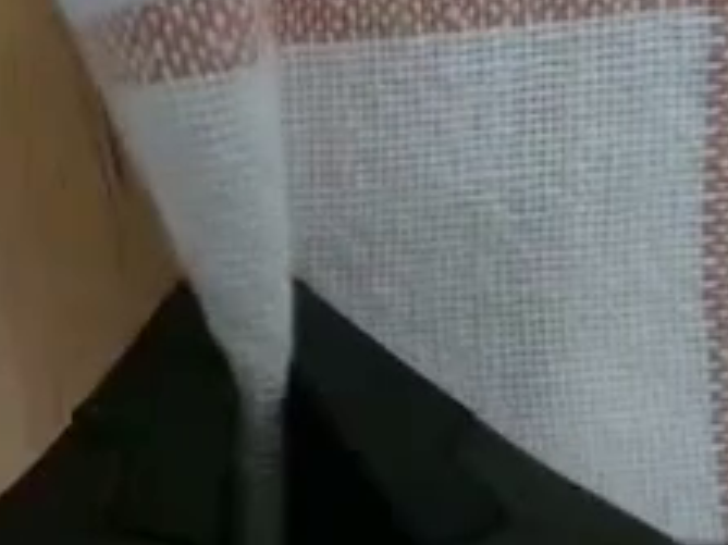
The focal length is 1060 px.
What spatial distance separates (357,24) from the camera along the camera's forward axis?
10.5cm

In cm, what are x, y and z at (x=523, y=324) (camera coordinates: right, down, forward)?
(1.6, 0.5, 11.5)

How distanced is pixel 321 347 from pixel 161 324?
14 mm

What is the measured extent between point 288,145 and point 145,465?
46 millimetres

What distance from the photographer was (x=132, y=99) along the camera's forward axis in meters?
0.099

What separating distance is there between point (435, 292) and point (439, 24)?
27mm

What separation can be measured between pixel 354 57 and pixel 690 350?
0.151ft

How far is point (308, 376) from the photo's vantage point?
8.5 centimetres

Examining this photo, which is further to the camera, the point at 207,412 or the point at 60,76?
the point at 60,76

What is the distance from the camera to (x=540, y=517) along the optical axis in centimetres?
6.7

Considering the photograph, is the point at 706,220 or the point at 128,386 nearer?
the point at 128,386

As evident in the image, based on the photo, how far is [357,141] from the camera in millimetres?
108

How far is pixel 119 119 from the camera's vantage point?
0.335 feet

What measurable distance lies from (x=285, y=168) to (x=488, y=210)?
0.021 m

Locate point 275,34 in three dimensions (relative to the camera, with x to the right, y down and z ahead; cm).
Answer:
(-0.9, -2.3, 10.3)

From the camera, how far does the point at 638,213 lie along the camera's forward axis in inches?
4.50

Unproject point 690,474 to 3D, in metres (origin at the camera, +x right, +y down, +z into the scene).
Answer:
(0.033, 0.020, 0.123)

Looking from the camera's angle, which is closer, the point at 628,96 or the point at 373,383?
the point at 373,383

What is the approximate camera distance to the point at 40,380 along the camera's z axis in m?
0.110

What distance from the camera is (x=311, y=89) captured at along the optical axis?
10.6cm
